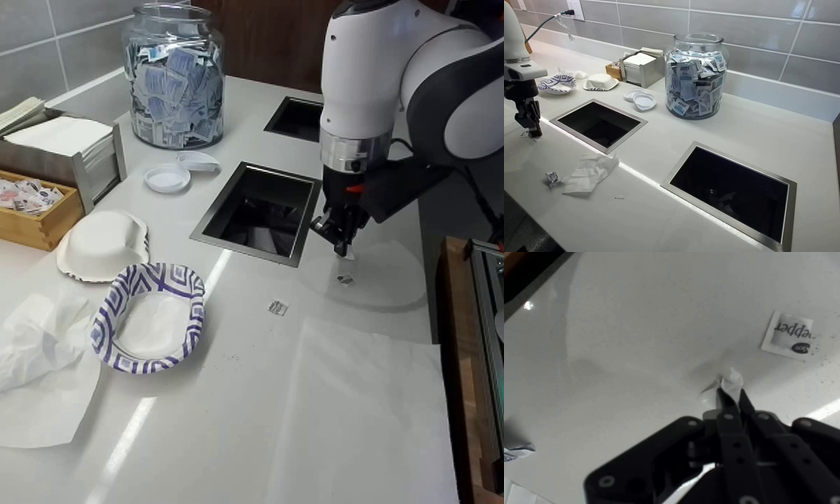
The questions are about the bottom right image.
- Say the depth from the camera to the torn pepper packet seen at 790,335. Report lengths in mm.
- Close to 160 mm.
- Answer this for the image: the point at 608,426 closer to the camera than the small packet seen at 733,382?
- no
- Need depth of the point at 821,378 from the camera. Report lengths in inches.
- Close to 6.4 in.
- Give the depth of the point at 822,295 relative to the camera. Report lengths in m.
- Roughly 0.150 m from the viewpoint.
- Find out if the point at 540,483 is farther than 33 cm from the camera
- no
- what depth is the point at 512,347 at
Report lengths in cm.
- The point at 512,347 sits about 20.6 cm away.
